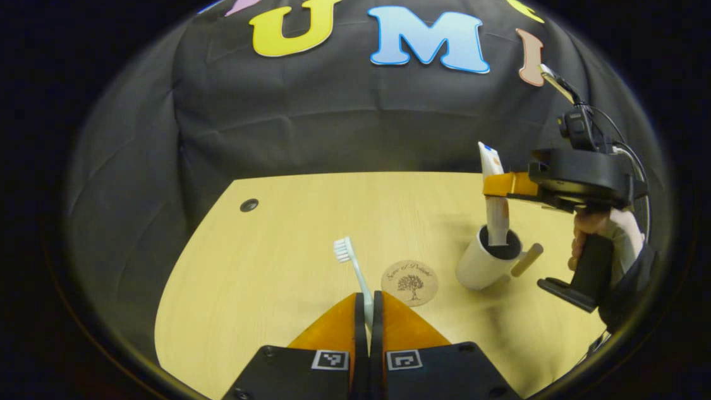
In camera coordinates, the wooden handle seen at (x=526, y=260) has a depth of 23.7 cm.
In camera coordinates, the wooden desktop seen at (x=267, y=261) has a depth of 37.2 cm.
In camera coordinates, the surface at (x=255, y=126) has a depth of 70.5 cm.
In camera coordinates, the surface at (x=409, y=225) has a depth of 44.3 cm.
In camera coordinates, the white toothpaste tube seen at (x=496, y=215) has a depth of 24.0 cm.
